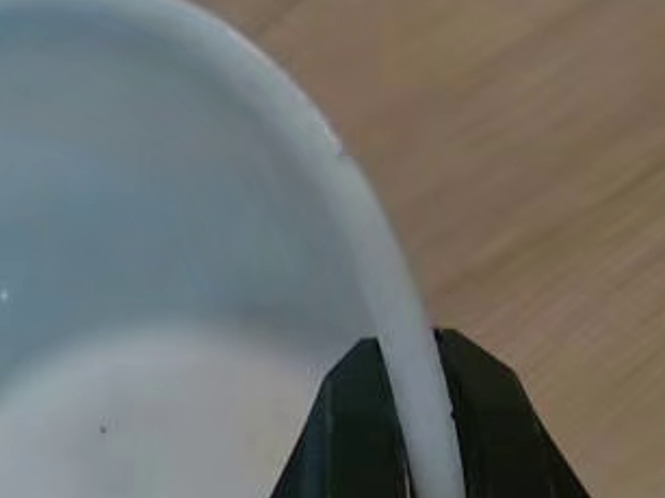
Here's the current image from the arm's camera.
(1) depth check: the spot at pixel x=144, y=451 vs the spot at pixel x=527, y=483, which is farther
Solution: The spot at pixel x=144, y=451.
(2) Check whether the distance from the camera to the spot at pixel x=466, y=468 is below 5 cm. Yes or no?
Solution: No.
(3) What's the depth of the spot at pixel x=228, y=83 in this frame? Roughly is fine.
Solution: Roughly 11 cm.
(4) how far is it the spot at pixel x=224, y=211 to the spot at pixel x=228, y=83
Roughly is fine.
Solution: Roughly 2 cm.
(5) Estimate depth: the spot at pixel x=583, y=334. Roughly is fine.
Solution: Roughly 21 cm.
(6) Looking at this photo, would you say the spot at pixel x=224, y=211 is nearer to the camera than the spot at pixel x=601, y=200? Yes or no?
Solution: Yes.
